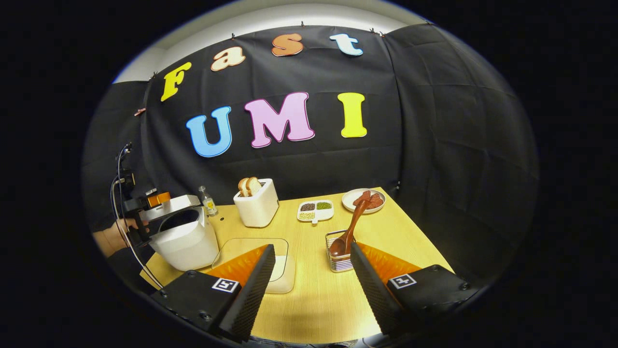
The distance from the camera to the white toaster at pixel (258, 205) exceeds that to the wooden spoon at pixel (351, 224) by 20.1 centimetres.
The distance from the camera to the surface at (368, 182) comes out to 91.4 centimetres.
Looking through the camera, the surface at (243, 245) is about 44.1 centimetres away.
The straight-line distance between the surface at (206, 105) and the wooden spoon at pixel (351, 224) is 100.8 centimetres.
